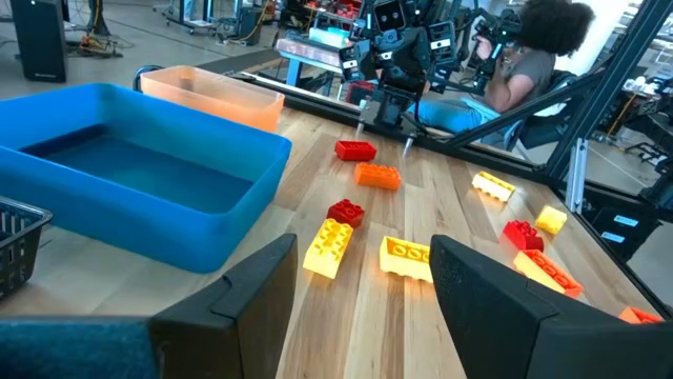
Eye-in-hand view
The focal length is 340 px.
Q1. Which has the larger distance to the camera, the point at (205, 220) or the yellow block seen at (405, 258)?
A1. yellow block seen at (405, 258)

Q2. Please report the distance between the lens and the point at (512, 218). In centimetres, please. Roughly is fine. Number only.
A2. 52

Q3. From where the camera sits, does the point at (395, 265) lie nearer than the point at (56, 179)?
A3. No.

Q4. Estimate the real-world distance between the point at (266, 126) and the yellow block seen at (405, 258). In centimetres, please. Roughly is fine. Number only.
A4. 30

Q5. If I'm looking through this camera, how far away is the point at (266, 126)? In centimetres, please. Roughly is fine. Number only.
A5. 52

Q6. In this picture, how far from the camera is the point at (26, 195)? In centimetres, please. Roughly is fine. Number only.
A6. 27

Q7. Please report the distance between the lens and the point at (388, 264). In centimetres, please. Roughly is fine. Number only.
A7. 34

